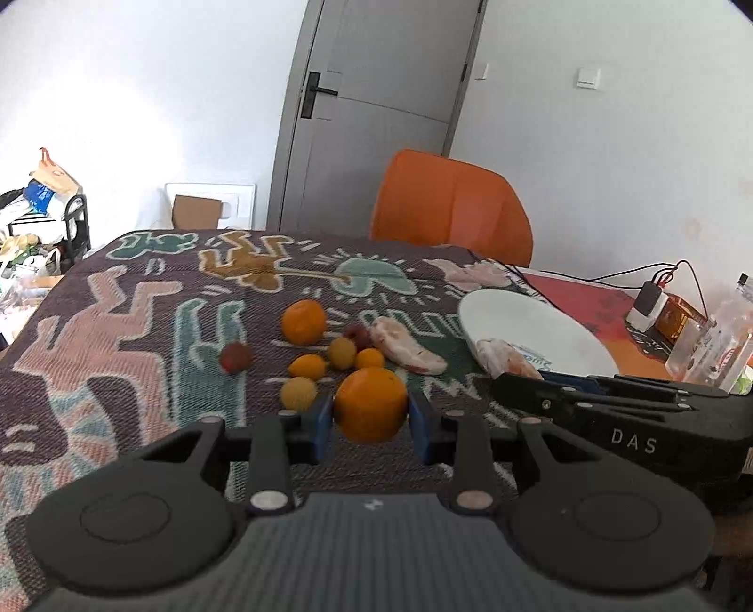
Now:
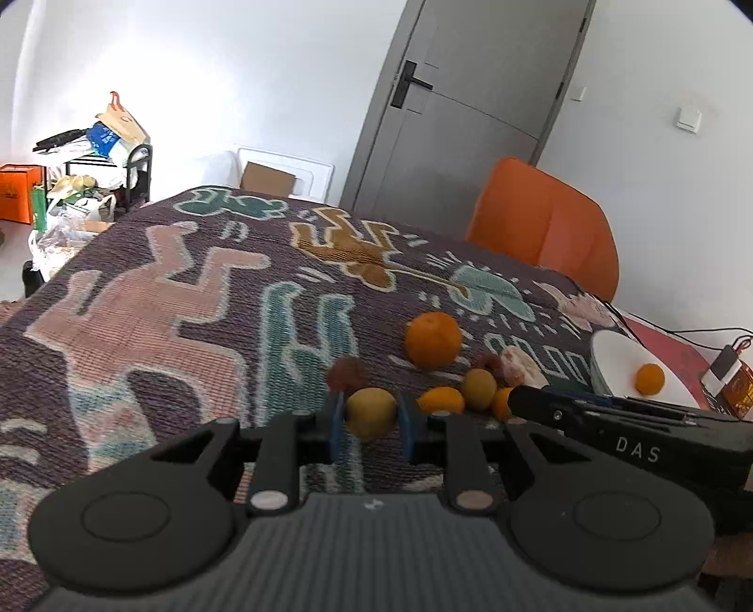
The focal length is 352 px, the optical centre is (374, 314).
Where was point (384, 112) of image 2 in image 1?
[296, 125]
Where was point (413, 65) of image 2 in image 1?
[317, 75]
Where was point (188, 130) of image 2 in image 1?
[116, 174]
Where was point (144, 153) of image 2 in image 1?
[79, 203]
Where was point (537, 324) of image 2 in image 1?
[419, 296]
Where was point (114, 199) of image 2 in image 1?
[58, 252]
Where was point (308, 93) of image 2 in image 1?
[222, 119]
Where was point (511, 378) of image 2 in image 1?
[377, 342]
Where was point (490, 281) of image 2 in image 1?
[374, 267]
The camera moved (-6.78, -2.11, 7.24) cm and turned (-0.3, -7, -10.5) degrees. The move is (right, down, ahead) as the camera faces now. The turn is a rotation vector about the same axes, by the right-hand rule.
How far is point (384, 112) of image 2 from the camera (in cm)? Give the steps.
Match in image 1: (296, 125)
Lens distortion: too large to triangulate
Depth ≈ 139.2 cm
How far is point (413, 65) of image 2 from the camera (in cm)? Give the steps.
Match in image 1: (317, 75)
Lens distortion: too large to triangulate
Depth ≈ 126.4 cm
